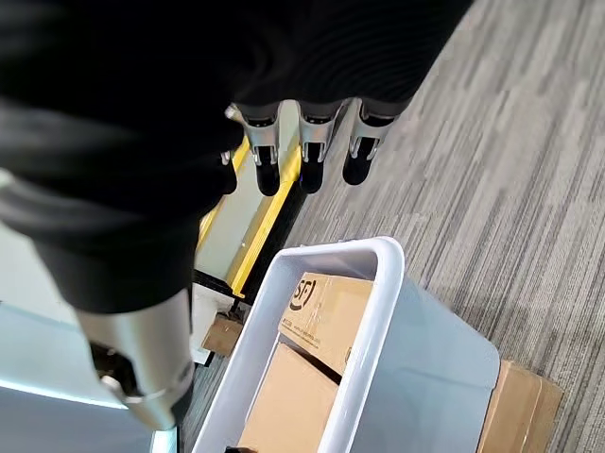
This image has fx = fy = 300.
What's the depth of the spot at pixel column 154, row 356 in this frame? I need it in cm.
Roughly 7.0 centimetres from the viewpoint.
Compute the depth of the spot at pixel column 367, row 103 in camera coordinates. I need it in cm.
11.2 centimetres from the camera.
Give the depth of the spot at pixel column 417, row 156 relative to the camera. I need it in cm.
It's 91.0 centimetres away.
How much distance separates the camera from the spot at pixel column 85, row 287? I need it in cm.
It's 5.8 centimetres away.
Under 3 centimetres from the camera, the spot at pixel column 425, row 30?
no
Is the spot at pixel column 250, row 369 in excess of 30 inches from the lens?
no
